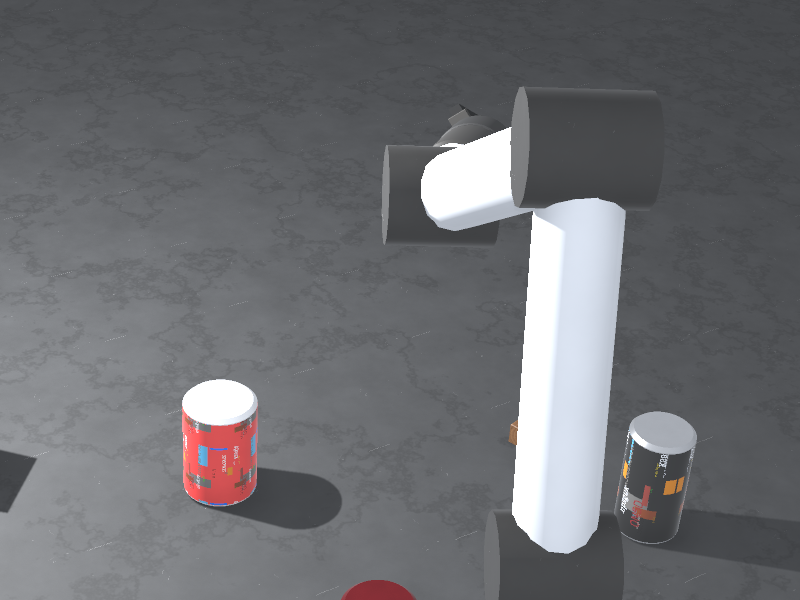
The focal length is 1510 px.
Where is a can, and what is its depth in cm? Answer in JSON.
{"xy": [654, 477], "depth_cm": 146.8}
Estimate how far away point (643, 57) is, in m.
2.570
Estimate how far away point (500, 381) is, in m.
1.740
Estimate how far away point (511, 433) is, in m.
1.637
